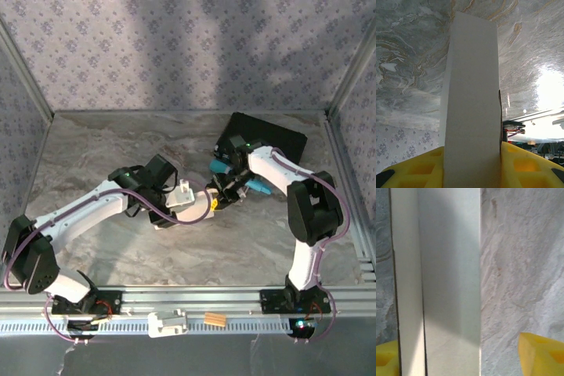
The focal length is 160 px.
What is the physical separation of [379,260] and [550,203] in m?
0.237

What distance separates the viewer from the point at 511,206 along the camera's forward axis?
0.205 meters

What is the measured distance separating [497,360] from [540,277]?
0.125 m

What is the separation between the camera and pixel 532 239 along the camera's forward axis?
206 mm

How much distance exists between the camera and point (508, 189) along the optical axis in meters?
0.204

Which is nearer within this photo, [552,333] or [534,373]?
[534,373]

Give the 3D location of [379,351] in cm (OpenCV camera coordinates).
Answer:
(-4.0, 3.1, 7.1)

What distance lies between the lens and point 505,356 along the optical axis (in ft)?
0.723

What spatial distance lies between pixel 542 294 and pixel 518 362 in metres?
0.097

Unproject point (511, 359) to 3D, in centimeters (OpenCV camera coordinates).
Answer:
(5.5, 10.5, 22.0)

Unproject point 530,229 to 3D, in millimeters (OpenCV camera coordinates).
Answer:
(76, -65, 205)

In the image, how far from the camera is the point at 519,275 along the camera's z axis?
0.211 m

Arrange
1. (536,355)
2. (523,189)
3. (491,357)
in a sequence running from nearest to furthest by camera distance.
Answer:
1. (536,355)
2. (523,189)
3. (491,357)

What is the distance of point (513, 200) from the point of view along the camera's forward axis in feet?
0.670

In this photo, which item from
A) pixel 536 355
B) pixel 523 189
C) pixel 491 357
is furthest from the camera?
pixel 491 357

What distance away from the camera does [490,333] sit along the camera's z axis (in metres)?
0.220

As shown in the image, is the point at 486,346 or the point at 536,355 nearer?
the point at 536,355

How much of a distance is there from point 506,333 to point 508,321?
16 millimetres

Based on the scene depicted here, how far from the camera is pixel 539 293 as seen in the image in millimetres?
210

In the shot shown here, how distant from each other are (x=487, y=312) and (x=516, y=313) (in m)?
0.038

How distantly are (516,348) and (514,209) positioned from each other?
0.181 metres

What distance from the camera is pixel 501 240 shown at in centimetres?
20.9
